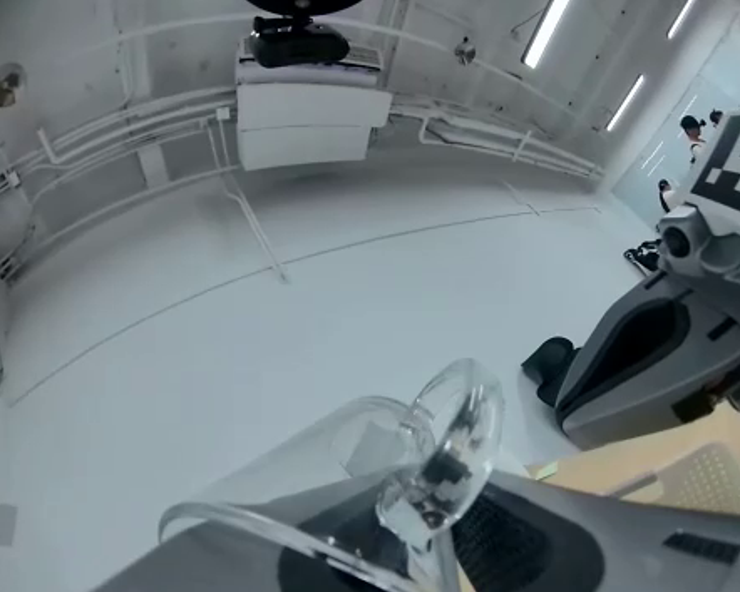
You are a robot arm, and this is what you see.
Operator: Along the viewing direction, how far away is pixel (x=400, y=239)? Answer in a sentence.
Robot: The camera is separated from pixel (x=400, y=239) by 1.46 metres.
Operator: Need to know the nearer one: pixel (x=292, y=201) or pixel (x=549, y=392). Answer in a sentence.
Robot: Measured from the camera, the closer of pixel (x=292, y=201) and pixel (x=549, y=392) is pixel (x=549, y=392).
Operator: How much distance separates the camera from pixel (x=293, y=298)? Answer in a sentence.
Robot: The scene depth at pixel (x=293, y=298) is 1.10 metres.
Operator: Which is farther from the spot the photo was taken from, pixel (x=521, y=255) or pixel (x=586, y=153)? Answer in a sentence.
Robot: Measured from the camera, the farther of pixel (x=521, y=255) and pixel (x=586, y=153) is pixel (x=586, y=153).
Operator: If you measured straight from pixel (x=292, y=201) to pixel (x=521, y=255) with a ruler, what would you get? Answer in a sentence.
Robot: From pixel (x=292, y=201) to pixel (x=521, y=255) it is 1.56 metres.
